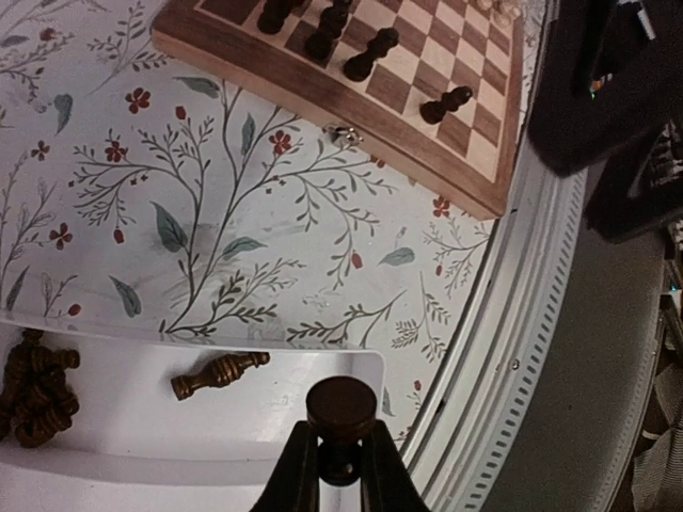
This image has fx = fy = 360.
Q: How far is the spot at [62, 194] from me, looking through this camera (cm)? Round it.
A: 17
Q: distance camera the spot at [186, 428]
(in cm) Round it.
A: 18
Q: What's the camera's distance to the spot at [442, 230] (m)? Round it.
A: 0.27
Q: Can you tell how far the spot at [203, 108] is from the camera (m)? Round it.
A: 0.20
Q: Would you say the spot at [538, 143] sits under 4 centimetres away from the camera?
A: nope
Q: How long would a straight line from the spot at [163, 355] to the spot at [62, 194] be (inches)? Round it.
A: 4
